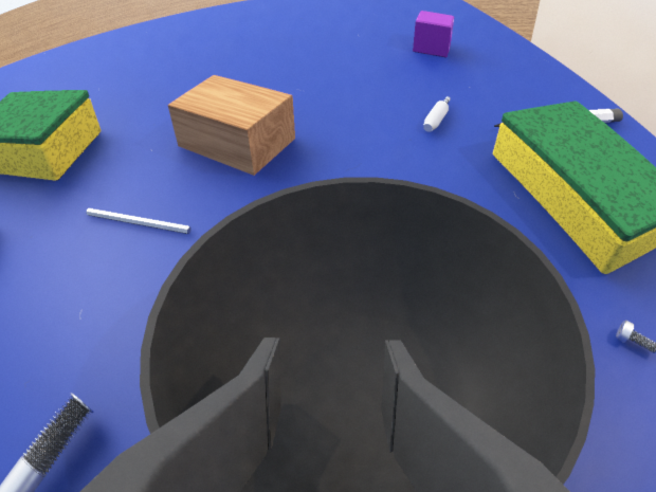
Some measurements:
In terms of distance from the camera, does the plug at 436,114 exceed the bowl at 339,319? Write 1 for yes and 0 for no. 1
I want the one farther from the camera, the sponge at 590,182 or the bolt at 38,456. the sponge
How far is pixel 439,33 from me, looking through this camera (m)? 0.342m
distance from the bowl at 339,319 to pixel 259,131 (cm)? 11.4cm
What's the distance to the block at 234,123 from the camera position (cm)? 23.3cm
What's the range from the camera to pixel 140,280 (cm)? 20.3cm
